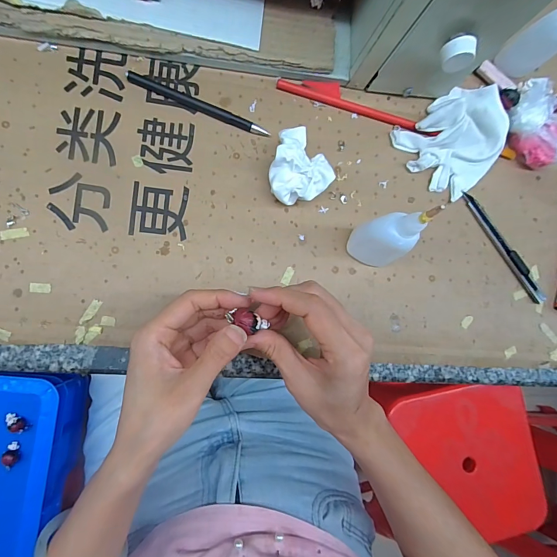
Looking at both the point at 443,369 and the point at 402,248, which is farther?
the point at 443,369

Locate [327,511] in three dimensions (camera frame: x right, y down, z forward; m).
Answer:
(0.047, 0.236, 0.345)

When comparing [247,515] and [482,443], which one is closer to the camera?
[247,515]

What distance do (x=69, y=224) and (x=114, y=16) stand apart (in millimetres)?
185

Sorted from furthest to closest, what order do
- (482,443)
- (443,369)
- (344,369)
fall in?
1. (482,443)
2. (443,369)
3. (344,369)

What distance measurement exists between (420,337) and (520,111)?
0.835 ft

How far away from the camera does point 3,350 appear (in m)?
0.254

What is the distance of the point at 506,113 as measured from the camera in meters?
0.383

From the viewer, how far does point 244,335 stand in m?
0.229

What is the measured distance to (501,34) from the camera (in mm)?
315

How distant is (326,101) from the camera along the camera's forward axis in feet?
1.164

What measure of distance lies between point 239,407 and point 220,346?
0.791ft

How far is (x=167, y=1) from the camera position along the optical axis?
0.999 feet

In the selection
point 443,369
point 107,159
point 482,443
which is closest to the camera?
point 107,159

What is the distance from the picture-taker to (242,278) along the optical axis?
30.6cm

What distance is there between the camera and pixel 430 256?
1.183ft

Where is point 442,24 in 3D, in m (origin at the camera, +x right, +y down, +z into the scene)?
(0.130, -0.206, 0.303)

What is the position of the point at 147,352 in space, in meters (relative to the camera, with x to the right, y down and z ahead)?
(-0.087, 0.049, 0.214)

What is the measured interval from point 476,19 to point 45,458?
57.3cm

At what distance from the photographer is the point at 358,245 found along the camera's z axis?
0.312 meters

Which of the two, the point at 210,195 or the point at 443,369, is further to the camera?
the point at 443,369

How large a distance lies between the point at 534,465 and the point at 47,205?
34.97 inches

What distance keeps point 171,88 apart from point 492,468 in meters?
0.799
